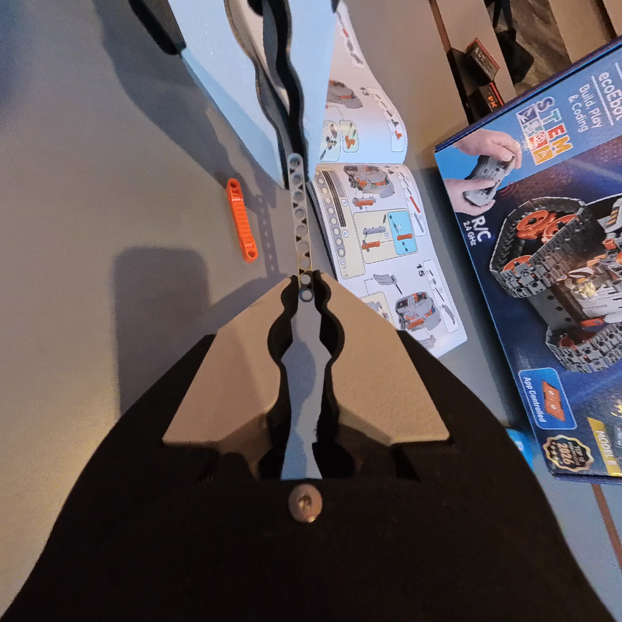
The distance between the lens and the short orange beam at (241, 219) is 18.5 centimetres.
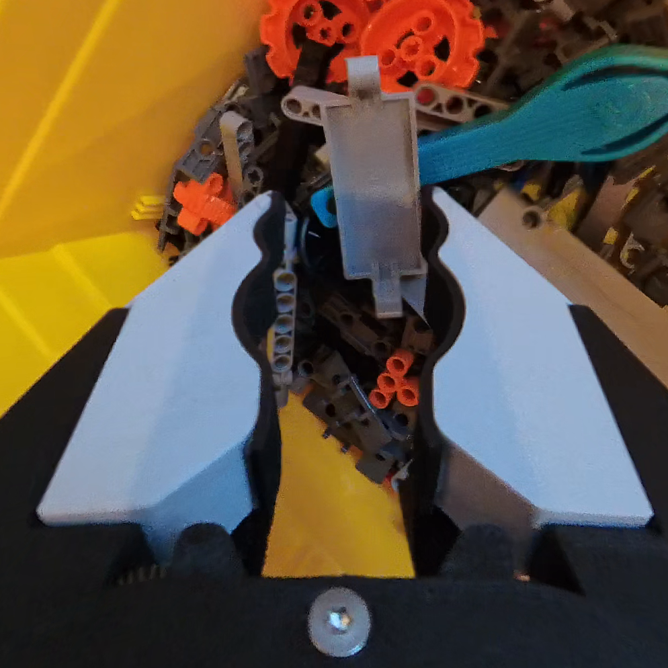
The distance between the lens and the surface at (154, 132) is 17.4 centimetres.
